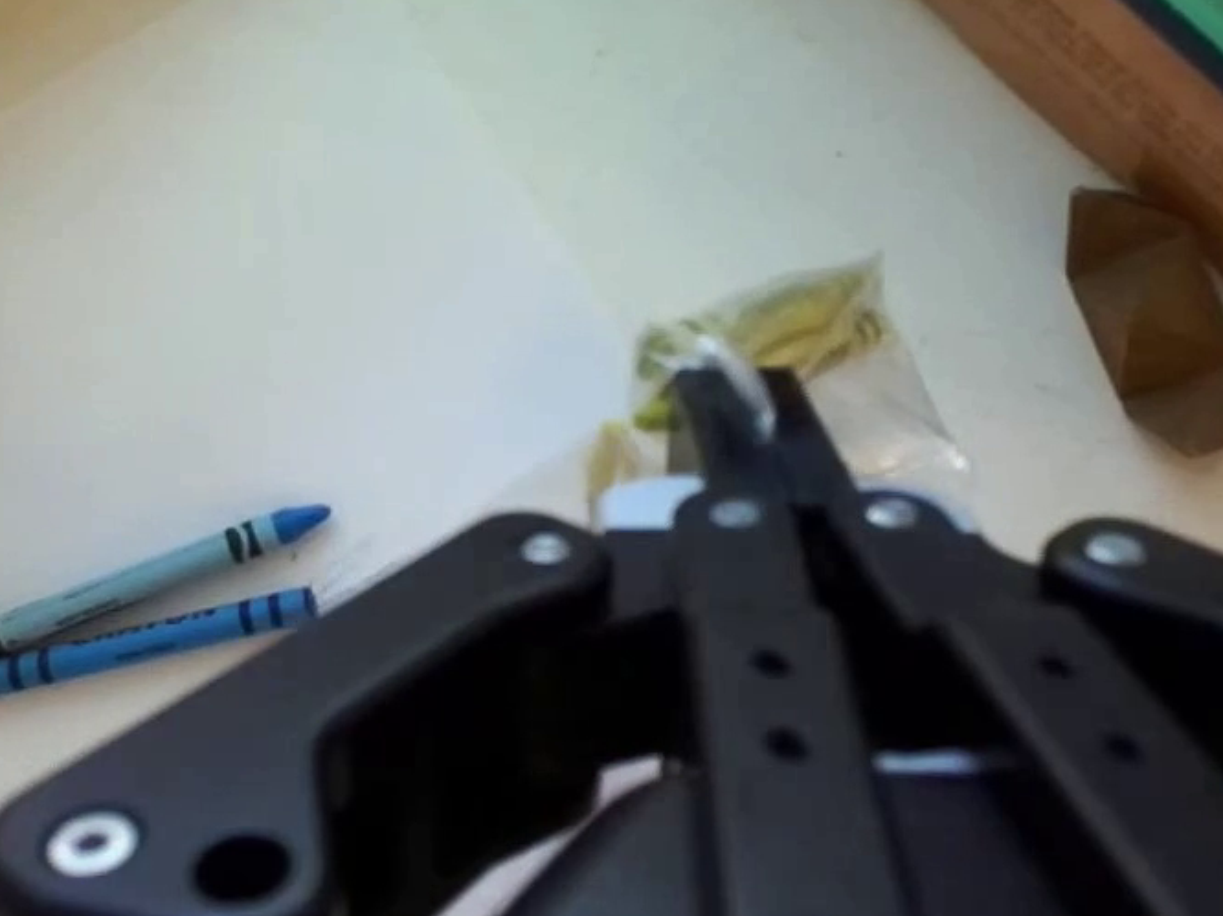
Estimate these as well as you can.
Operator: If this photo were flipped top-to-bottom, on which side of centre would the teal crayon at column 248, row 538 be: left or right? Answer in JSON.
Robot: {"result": "left"}
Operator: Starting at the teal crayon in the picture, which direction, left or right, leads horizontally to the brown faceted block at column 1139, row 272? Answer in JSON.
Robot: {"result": "right"}
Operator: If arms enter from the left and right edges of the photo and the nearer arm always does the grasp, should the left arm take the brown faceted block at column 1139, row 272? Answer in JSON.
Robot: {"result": "no"}
